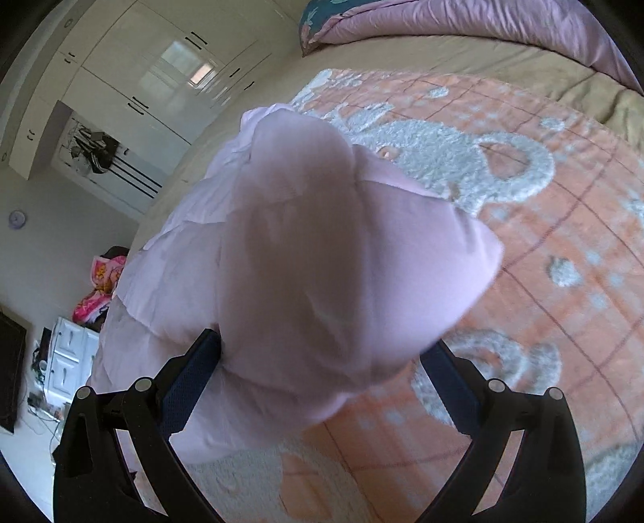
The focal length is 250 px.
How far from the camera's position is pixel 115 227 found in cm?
221.5

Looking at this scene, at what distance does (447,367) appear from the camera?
0.077 meters

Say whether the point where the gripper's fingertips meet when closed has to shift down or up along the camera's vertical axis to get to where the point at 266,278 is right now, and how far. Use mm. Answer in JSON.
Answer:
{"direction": "up", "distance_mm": 31}

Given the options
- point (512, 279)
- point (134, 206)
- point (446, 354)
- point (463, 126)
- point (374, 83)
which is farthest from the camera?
point (134, 206)

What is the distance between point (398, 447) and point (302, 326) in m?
0.091

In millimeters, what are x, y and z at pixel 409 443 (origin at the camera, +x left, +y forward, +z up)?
(-47, 100, -95)

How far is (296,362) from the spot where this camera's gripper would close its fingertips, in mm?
40

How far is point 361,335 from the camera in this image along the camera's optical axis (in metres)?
0.083

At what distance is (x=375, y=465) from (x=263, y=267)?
12.5cm

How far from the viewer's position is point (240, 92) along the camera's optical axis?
181.0 cm

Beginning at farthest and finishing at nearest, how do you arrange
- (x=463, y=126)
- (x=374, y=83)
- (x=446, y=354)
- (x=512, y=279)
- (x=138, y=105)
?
1. (x=138, y=105)
2. (x=374, y=83)
3. (x=463, y=126)
4. (x=512, y=279)
5. (x=446, y=354)

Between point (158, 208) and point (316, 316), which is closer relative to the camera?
point (316, 316)

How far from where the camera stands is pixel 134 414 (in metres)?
0.045

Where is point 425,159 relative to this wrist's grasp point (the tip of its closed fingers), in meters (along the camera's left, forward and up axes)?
(-0.083, 0.044, 0.122)

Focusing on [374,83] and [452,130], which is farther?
[374,83]

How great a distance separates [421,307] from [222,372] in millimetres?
90

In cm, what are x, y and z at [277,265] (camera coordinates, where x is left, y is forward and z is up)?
(1.7, 9.9, 0.0)

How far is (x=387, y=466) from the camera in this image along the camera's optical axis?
0.324 ft

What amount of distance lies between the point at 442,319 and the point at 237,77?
8.235 ft

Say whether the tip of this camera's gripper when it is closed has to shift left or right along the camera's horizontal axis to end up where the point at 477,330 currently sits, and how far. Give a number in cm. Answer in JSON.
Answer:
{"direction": "right", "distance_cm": 8.1}

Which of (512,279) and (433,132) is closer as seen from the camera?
(512,279)

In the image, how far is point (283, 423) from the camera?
93 millimetres

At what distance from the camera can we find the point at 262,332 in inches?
3.79

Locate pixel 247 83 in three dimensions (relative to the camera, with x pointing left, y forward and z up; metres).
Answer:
(0.678, 1.776, 1.691)

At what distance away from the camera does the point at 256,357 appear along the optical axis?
96 millimetres

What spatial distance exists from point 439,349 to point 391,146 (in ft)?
0.614

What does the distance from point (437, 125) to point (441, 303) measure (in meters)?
0.184
